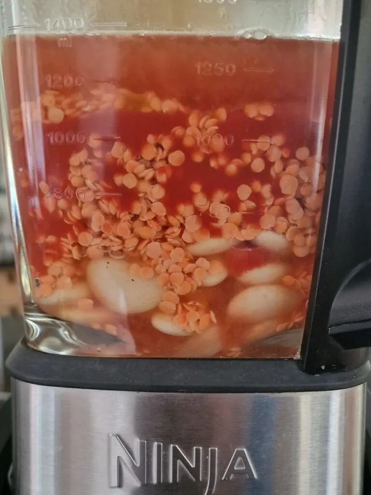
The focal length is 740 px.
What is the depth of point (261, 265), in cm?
25.4
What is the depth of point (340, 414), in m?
0.253
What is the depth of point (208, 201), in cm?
24.9
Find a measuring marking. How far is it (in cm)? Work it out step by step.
Pixel: (108, 24)
Edges: (89, 24), (127, 24)
Size in the image = 127 - 89 = 38 px
Actual size ≈ 1.2 cm
Distance from the camera = focal length × actual size / size in the image = 740 × 1.2 / 38 = 23.4 cm
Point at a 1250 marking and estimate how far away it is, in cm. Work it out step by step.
Pixel: (215, 68)
Edges: (197, 68), (235, 69)
Size in the image = √((235 - 197)² + (69 - 68)²) = 38 px
Actual size ≈ 1.3 cm
Distance from the camera = focal length × actual size / size in the image = 740 × 1.3 / 38 = 25.3 cm
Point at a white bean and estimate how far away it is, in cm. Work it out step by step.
Pixel: (122, 286)
Edges: (86, 269), (158, 303)
Size in the image = √((158 - 86)² + (303 - 269)²) = 80 px
Actual size ≈ 2.7 cm
Distance from the camera = focal length × actual size / size in the image = 740 × 2.7 / 80 = 25.0 cm
